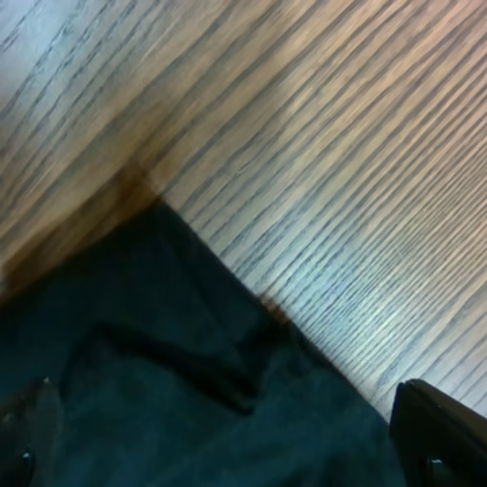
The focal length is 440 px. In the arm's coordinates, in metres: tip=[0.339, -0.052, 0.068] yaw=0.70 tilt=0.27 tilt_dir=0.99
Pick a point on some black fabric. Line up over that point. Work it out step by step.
Black fabric: pixel (207, 401)
Going straight down, the gripper lands at: (177, 272)
Gap right in the picture: about 0.009 m
Gap up in the picture: about -0.057 m
Picture right, in the arm's axes = (cos(yaw), sin(yaw)) = (cos(0.70), sin(0.70)) = (0.765, 0.644)
Picture up, in the arm's axes = (-sin(yaw), cos(yaw)) = (-0.644, 0.765)
Move = gap right * picture right + gap up * picture up = 0.009 * (0.765, 0.644) + (-0.057) * (-0.644, 0.765) = (0.044, -0.038) m
Goal = tip + move = (0.339, -0.052) + (0.044, -0.038) = (0.383, -0.090) m
Length of the move = sqrt(0.044^2 + (-0.038)^2) = 0.058 m
Lined up already (within 0.02 m)? 0.058 >= 0.02, so no
